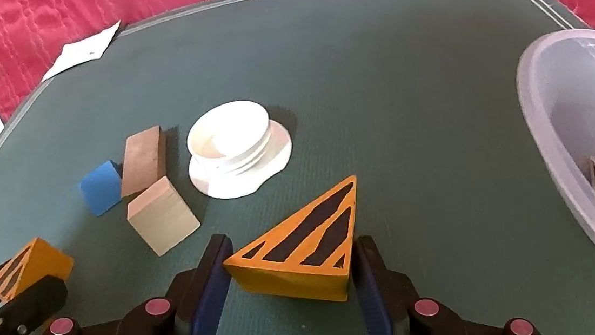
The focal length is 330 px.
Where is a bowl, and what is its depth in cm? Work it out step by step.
Pixel: (230, 132)
Endpoints: (191, 155), (268, 116)
Span in the image = sqrt((268 - 191)^2 + (155 - 116)^2) = 86 px
Actual span ≈ 4.8 cm
Depth = focal length * actual span / span in the image = 330 * 4.8 / 86 = 18.4 cm
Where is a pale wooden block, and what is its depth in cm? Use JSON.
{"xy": [143, 169], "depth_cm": 19.5}
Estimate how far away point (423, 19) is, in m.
0.28
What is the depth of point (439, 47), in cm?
24.6
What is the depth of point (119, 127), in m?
0.27
